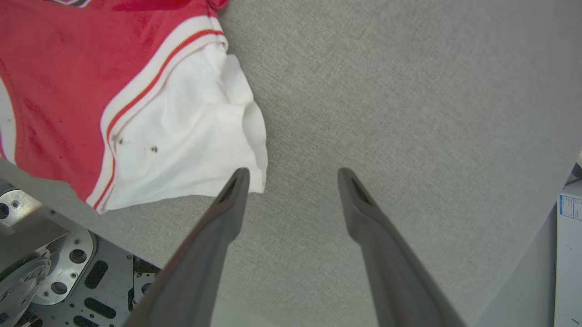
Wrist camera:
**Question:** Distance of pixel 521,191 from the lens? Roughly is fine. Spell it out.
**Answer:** Twenty-two centimetres.

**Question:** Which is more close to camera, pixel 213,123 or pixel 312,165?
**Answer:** Pixel 213,123.

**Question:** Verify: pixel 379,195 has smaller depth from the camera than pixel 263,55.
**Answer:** No.

